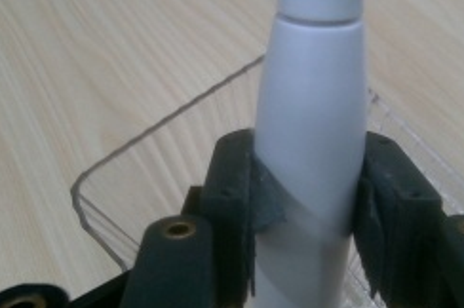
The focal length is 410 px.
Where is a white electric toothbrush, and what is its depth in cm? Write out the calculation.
Pixel: (310, 115)
Endpoints: (255, 134), (364, 134)
Span in the image = 364 - 255 = 109 px
Real span ≈ 2.2 cm
Depth = focal length * real span / span in the image = 410 * 2.2 / 109 = 8.3 cm
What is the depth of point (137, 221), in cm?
22.9
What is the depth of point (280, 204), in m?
0.09
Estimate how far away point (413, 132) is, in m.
0.26
